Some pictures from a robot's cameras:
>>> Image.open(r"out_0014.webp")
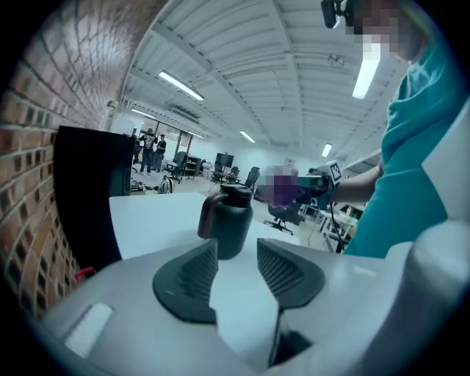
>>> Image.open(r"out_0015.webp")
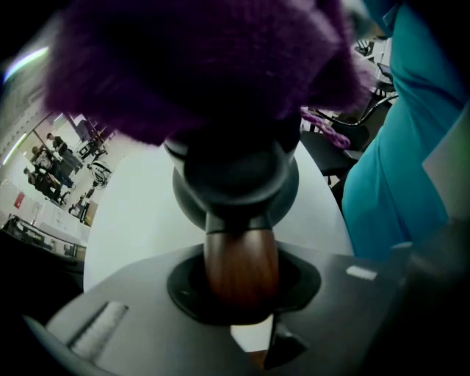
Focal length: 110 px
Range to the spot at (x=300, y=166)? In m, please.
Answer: 0.34 m, roughly.
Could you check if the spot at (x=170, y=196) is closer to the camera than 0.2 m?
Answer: nope
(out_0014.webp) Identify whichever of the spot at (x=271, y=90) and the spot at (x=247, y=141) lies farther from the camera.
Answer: The spot at (x=247, y=141) is further.
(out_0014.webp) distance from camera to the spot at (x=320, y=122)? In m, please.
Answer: Somewhere near 2.36 m.
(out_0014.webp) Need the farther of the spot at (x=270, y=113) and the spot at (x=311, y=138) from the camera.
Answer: It would be the spot at (x=311, y=138).
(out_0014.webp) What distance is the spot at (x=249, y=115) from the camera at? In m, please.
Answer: The spot at (x=249, y=115) sits about 3.00 m away.
